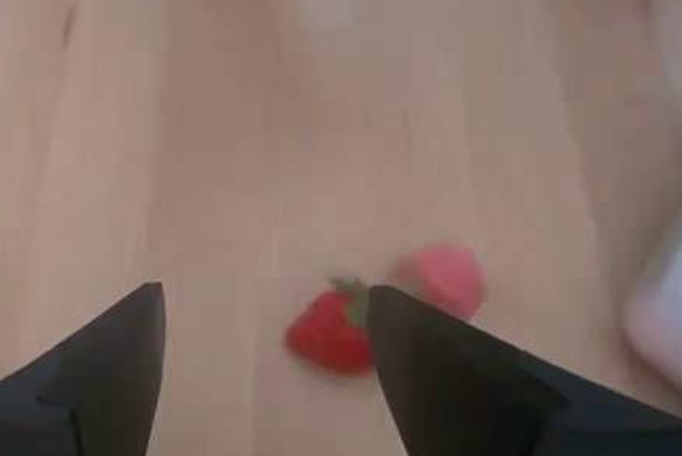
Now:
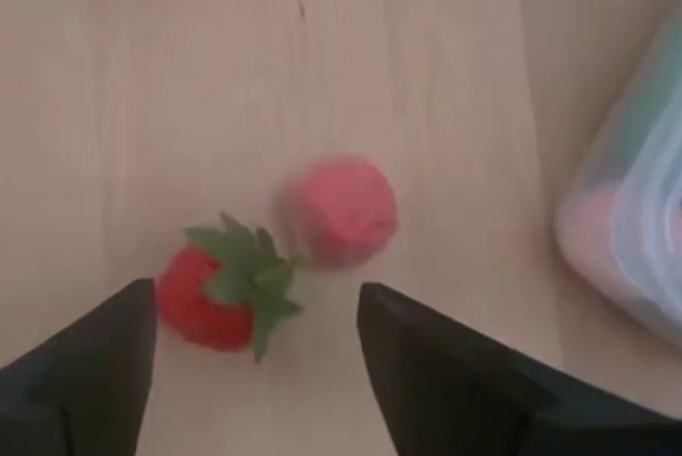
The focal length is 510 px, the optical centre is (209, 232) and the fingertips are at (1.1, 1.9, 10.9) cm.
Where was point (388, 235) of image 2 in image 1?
[480, 302]
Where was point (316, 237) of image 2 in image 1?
[421, 296]
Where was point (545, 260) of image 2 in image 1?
[619, 354]
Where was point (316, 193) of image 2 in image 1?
[421, 263]
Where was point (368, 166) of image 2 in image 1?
[463, 250]
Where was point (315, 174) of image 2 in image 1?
[420, 252]
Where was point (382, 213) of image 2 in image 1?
[474, 279]
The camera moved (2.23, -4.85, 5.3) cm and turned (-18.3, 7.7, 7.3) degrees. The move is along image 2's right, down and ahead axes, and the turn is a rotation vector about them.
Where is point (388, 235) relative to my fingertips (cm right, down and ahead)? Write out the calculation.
In image 1: (480, 302)
Lens distortion: small
With the camera's turn undone = (480, 302) rotated by (18.3, -7.7, -7.3) degrees = (397, 109)
Parallax in y = 109 - 235 = -126 px
Pixels from centre = 109 - 232 = -123 px
Depth = (focal length * move down - pixels from centre * move ahead) / parallax = (510 * (-4.85) - (-123) * 5.3) / (-126) = (-2473.5 - (-651.9)) / (-126) = -1821.6 / (-126) = 14.5 cm
Right of the camera = (x - centre x) * depth / focal length = (388 - 209) * 14.5 / 510 = 5.1 cm
Down from the camera = (y - centre y) * depth / focal length = (235 - 232) * 14.5 / 510 = 0.1 cm
Offset = (right, down, depth) - fingertips = (5.1, 0.1, 14.5) - (1.1, 1.9, 10.9) = (4.0, -1.8, 3.6) cm
Is that point where the fingertips would close? no
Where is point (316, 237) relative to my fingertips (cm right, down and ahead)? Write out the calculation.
In image 1: (421, 296)
Lens distortion: small
With the camera's turn undone = (421, 296) rotated by (18.3, -7.7, -7.3) degrees = (343, 110)
Parallax in y = 110 - 237 = -127 px
Pixels from centre = 110 - 232 = -122 px
Depth = (focal length * move down - pixels from centre * move ahead) / parallax = (510 * (-4.85) - (-122) * 5.3) / (-127) = (-2473.5 - (-646.6)) / (-127) = -1826.9 / (-127) = 14.4 cm
Right of the camera = (x - centre x) * depth / focal length = (316 - 209) * 14.4 / 510 = 3.0 cm
Down from the camera = (y - centre y) * depth / focal length = (237 - 232) * 14.4 / 510 = 0.1 cm
Offset = (right, down, depth) - fingertips = (3.0, 0.1, 14.4) - (1.1, 1.9, 10.9) = (1.9, -1.8, 3.5) cm
Is that point where the fingertips would close? no
